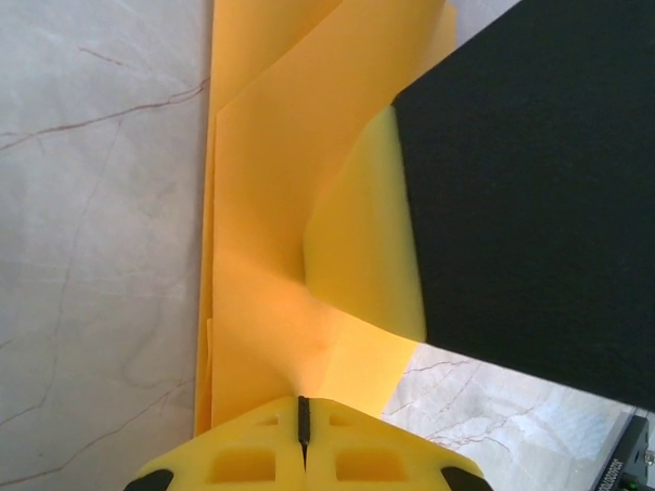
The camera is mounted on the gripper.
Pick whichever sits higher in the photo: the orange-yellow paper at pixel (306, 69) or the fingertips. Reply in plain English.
The orange-yellow paper at pixel (306, 69) is higher in the photo.
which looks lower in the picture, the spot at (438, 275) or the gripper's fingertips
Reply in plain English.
The gripper's fingertips are lower in the picture.
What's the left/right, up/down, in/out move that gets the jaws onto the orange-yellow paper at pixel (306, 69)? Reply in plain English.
It needs 0.0 inches right, 2.7 inches up and 1.6 inches forward.
